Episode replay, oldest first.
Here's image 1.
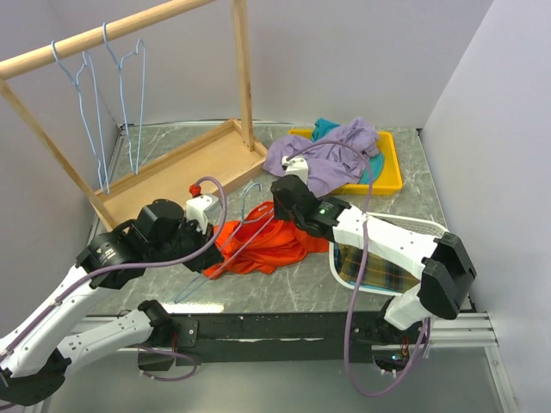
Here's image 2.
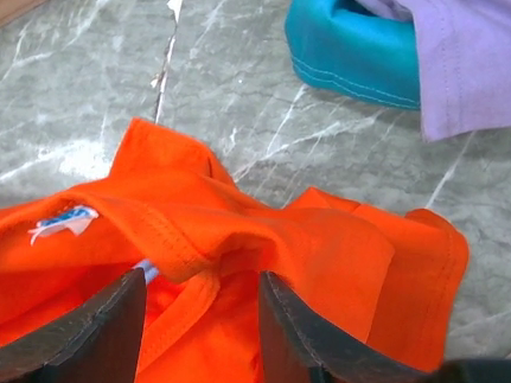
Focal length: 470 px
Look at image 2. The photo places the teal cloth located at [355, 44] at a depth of 9 in.
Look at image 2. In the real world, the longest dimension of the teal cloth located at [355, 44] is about 3 in.
